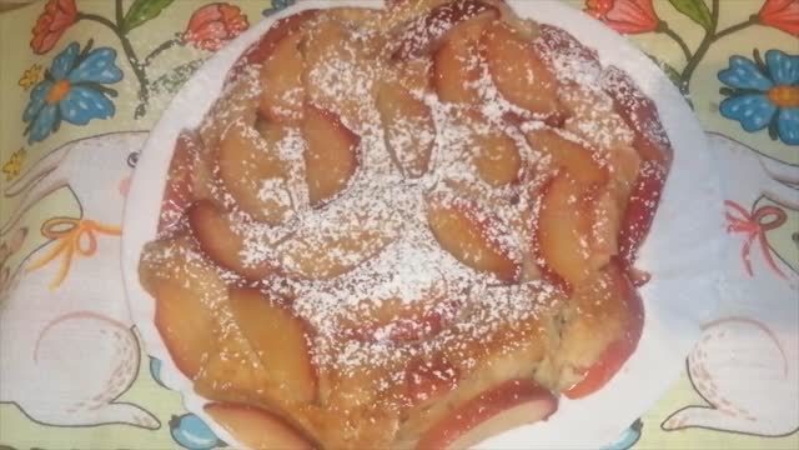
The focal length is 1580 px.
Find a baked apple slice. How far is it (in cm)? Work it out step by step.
Pixel: (182, 300)
Endpoints: (170, 240), (197, 373)
Span in pixels = √((197 − 170)² + (373 − 240)²) = 136 px
Actual span ≈ 5.6 cm
Depth = focal length × actual span ÷ span in pixels = 1580 × 5.6 ÷ 136 = 65.1 cm
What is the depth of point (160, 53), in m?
0.730
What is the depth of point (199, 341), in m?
0.650
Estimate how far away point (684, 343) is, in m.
0.648
